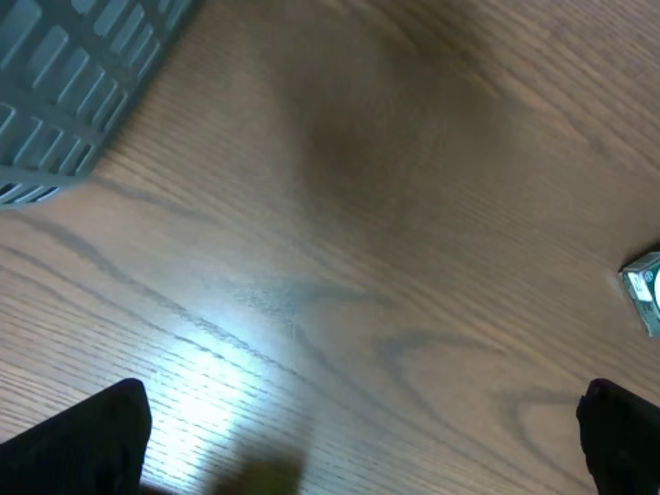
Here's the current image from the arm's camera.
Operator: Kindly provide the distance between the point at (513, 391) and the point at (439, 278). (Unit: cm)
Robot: Somewhere around 11.1cm.
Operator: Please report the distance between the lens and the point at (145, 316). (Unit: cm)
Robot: Estimated at 32.5cm.
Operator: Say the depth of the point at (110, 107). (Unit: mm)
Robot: Looks like 279mm.
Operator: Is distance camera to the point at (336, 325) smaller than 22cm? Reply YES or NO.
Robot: NO
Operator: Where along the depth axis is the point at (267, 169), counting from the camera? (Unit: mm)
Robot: Around 330mm.
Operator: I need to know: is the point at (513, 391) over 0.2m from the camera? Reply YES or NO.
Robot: YES
